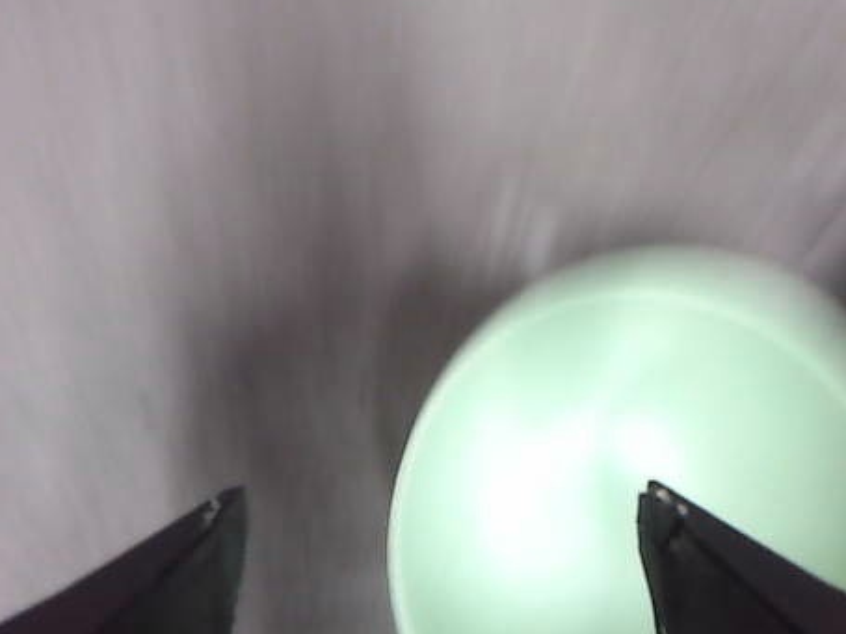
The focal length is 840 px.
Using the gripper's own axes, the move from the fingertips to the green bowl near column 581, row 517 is 5 centimeters to the right, 9 centimeters down and 13 centimeters forward.
